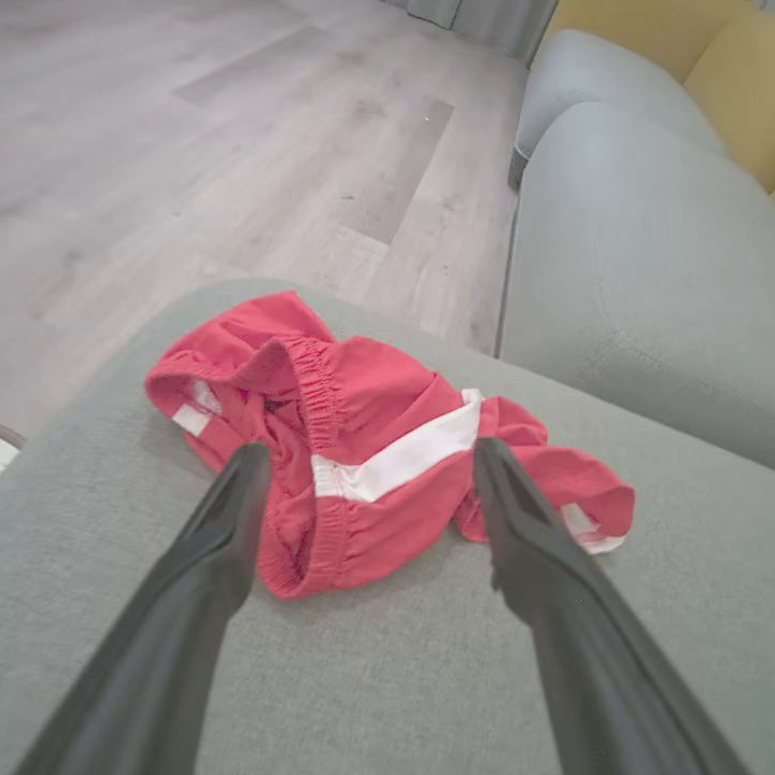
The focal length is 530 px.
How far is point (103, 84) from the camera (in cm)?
136.2
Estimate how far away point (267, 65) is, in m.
1.808
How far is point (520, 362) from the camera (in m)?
0.763
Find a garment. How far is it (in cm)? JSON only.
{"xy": [347, 388], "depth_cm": 26.8}
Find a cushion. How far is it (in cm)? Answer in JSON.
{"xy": [325, 666], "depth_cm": 24.5}
